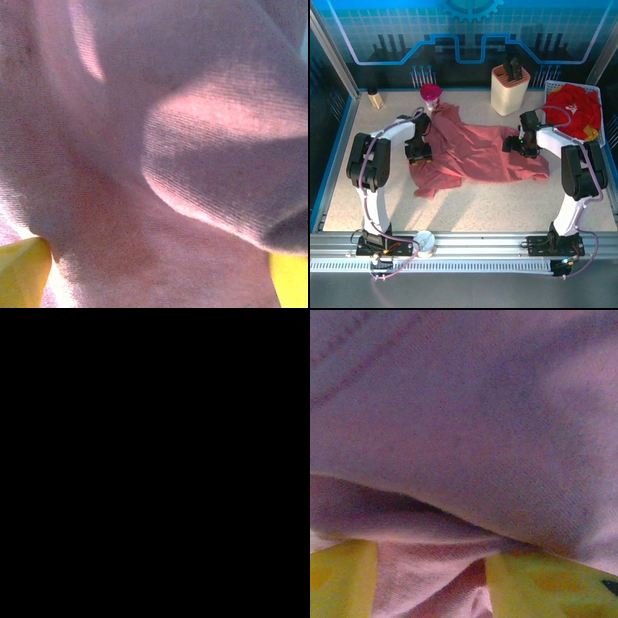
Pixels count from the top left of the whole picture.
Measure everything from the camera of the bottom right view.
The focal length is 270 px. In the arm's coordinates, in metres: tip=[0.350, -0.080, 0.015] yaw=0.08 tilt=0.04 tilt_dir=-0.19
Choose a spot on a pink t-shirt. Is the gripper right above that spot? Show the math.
Pink t-shirt: pixel (427, 428)
Where the gripper would land: (430, 551)
Offset right in the picture ~ -0.001 m
Offset up in the picture ~ 0.048 m
Picture right, in the arm's axes = (cos(yaw), sin(yaw)) = (cos(0.08), sin(0.08)) = (0.997, 0.080)
Picture up, in the arm's axes = (-sin(yaw), cos(yaw)) = (-0.080, 0.997)
Move = offset right * picture right + offset up * picture up = -0.001 * (0.997, 0.080) + 0.048 * (-0.080, 0.997) = (-0.005, 0.048) m
Target = tip + move = (0.350, -0.080) + (-0.005, 0.048) = (0.345, -0.032) m
Length of the move = sqrt((-0.005)**2 + 0.048**2) = 0.048 m
Lined up (within 0.02 m)? 0.048 >= 0.02, so no
